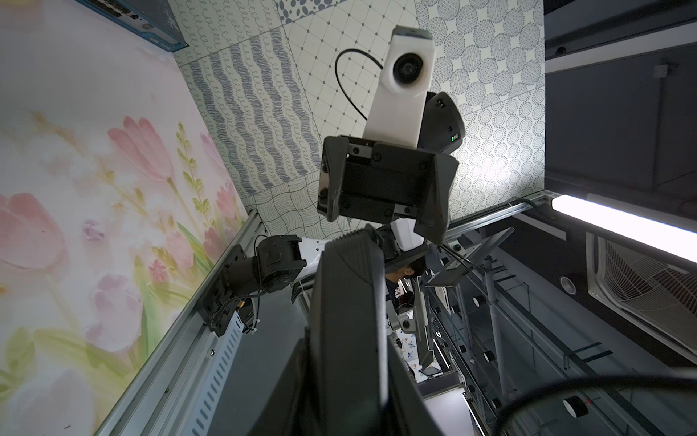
* **true distance the spot at pixel (157, 407) to the spot at pixel (80, 130):** 316mm
* **true distance the spot at pixel (301, 172) to the spot at pixel (58, 41):** 510mm
* **true distance the spot at pixel (221, 394) to the spot at pixel (212, 307):** 122mm
